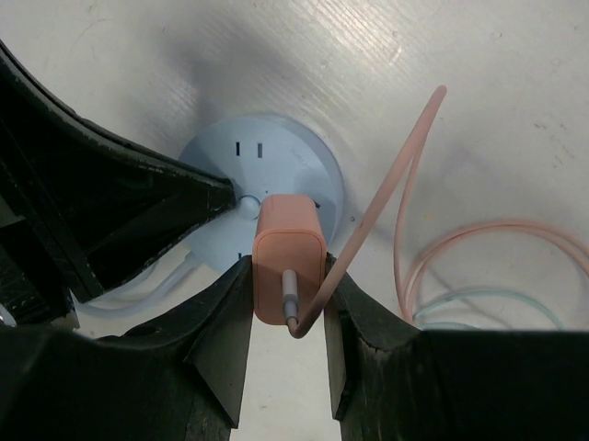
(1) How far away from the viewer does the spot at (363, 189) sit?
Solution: It's about 216 mm away.
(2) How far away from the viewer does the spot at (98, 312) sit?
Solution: It's about 300 mm away.
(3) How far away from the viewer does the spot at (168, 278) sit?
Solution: It's about 271 mm away.
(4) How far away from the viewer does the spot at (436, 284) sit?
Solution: It's about 225 mm away.
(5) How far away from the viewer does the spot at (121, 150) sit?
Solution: It's about 145 mm away.
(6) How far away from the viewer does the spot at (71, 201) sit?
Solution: It's about 139 mm away.
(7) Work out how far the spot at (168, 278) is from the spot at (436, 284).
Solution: Best guess: 189 mm.
